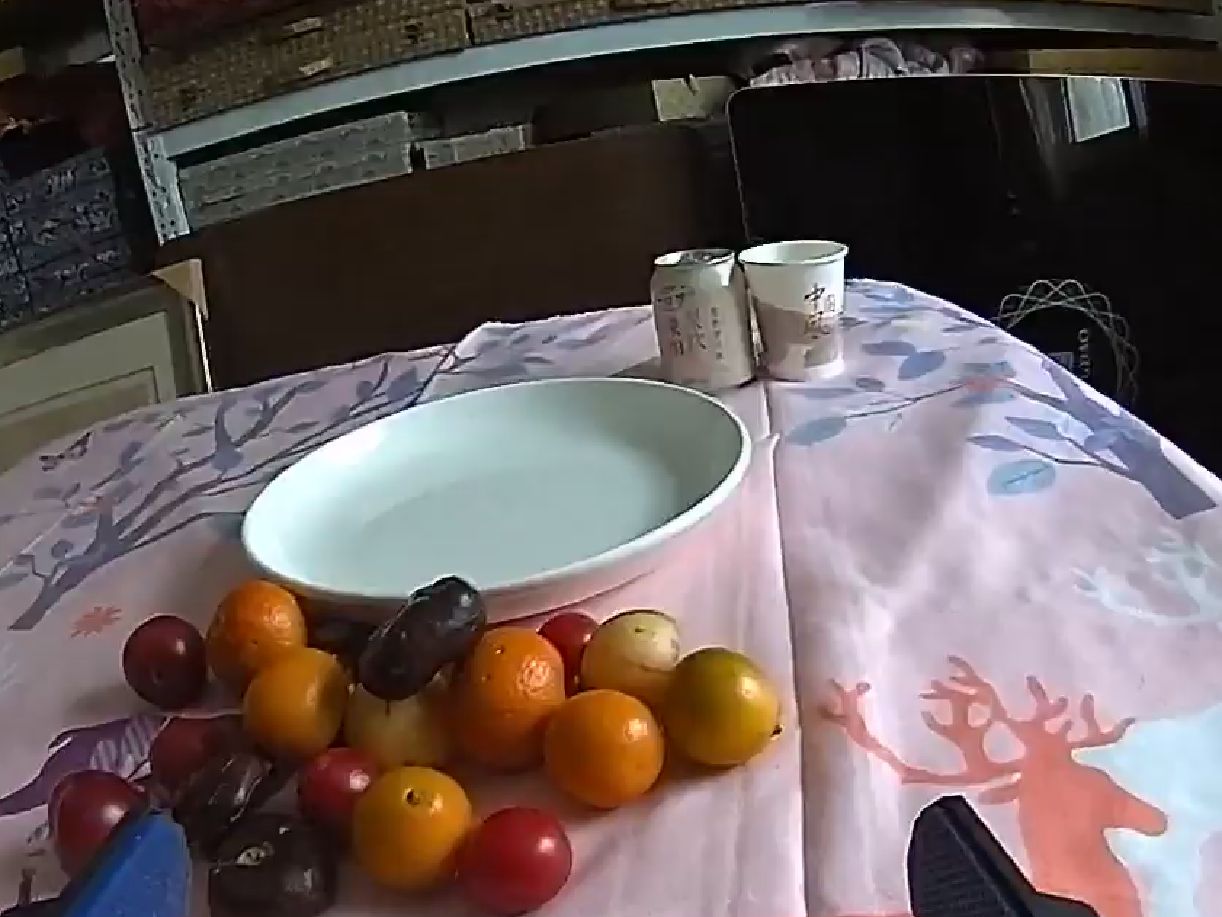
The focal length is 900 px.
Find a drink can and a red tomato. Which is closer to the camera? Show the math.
Drink can: at (696, 285), depth ≈ 55.8 cm
Red tomato: at (519, 855), depth ≈ 23.6 cm
Depths: 23.6 < 55.8
Closer: red tomato
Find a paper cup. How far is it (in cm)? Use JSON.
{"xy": [794, 278], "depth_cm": 53.9}
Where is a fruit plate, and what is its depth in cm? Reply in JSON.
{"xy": [544, 494], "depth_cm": 47.9}
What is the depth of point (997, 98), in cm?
109.0
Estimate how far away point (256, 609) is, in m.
0.35
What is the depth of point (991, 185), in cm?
114.6
